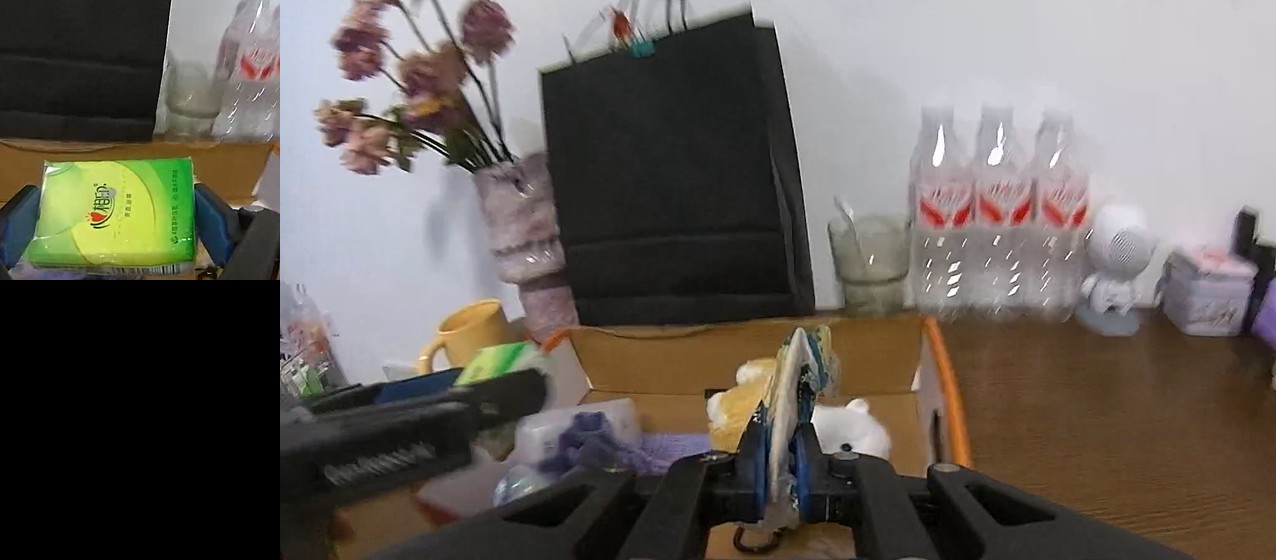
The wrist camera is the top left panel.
The z-distance from the camera to the black paper bag located at (57, 5) is 39 cm.
The range from the camera to the green tissue pack located at (116, 214) is 13 cm.
In reality, the green tissue pack located at (116, 214) is 5 cm wide.
The vector from the open cardboard box located at (84, 150) to the black paper bag located at (57, 5) has a length of 15 cm.
